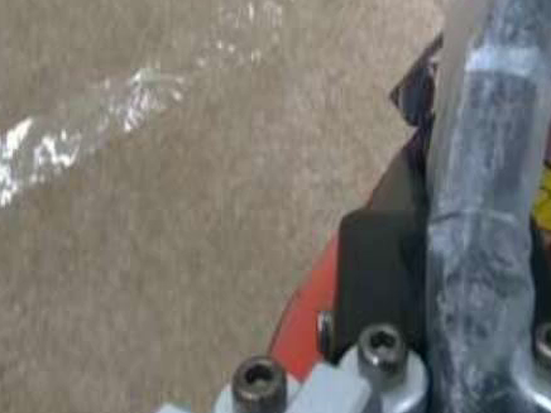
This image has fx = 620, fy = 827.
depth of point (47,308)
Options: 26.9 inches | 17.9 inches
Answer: 17.9 inches
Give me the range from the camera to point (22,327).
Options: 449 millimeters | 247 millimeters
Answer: 449 millimeters
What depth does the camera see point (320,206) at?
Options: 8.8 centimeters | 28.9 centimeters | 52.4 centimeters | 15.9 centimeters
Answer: 52.4 centimeters
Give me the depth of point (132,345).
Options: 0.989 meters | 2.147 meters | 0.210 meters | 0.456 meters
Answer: 0.456 meters
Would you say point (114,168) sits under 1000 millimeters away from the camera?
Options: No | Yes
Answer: Yes
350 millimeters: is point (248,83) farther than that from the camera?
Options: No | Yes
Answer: Yes
